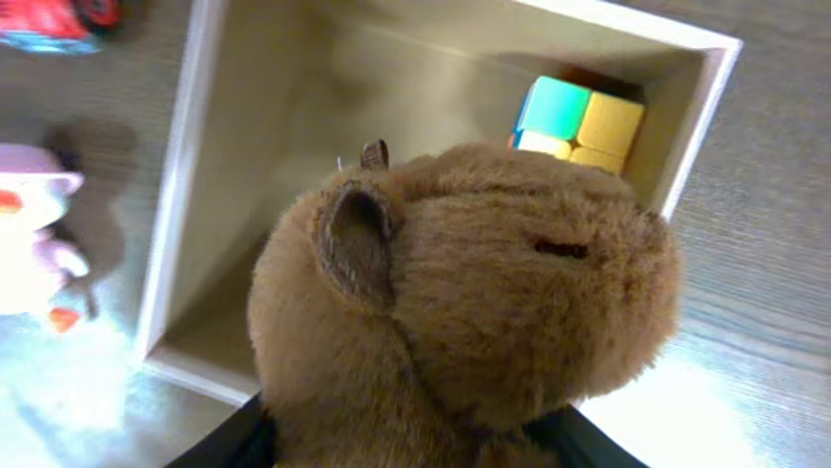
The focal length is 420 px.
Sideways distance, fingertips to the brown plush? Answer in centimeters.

0.9 cm right

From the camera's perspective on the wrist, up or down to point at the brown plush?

up

